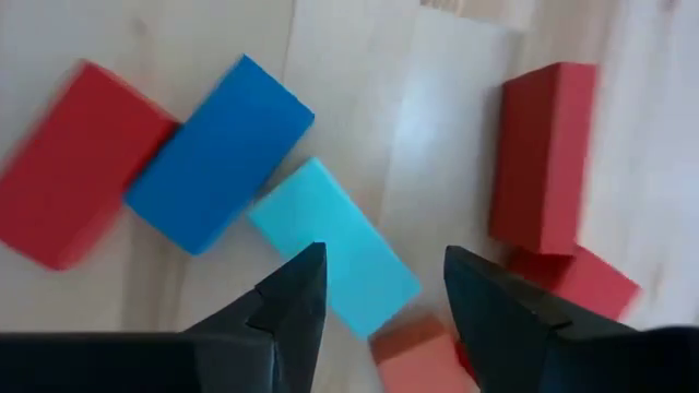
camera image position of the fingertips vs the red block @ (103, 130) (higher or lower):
lower
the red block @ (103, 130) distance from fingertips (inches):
4
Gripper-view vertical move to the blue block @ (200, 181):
up
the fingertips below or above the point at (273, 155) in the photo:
below
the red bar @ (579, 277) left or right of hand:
right
